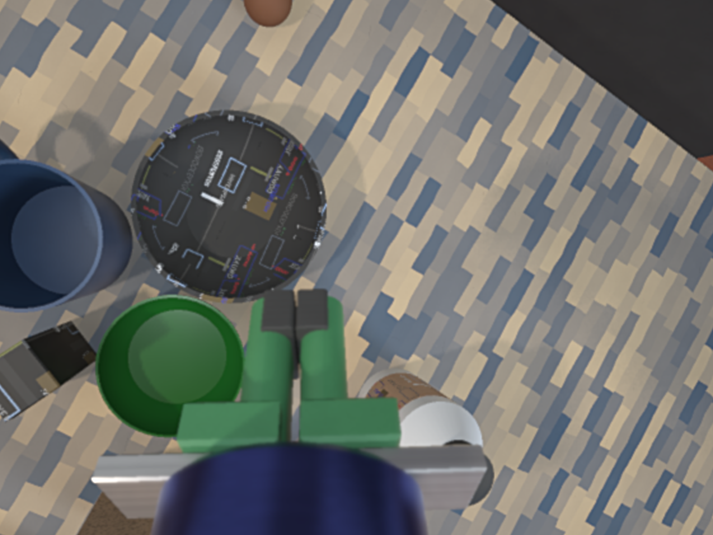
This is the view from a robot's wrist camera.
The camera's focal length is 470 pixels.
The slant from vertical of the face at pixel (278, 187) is 55°.
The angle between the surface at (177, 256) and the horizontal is 49°.
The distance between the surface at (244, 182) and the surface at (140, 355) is 14cm.
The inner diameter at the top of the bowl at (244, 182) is 11cm.
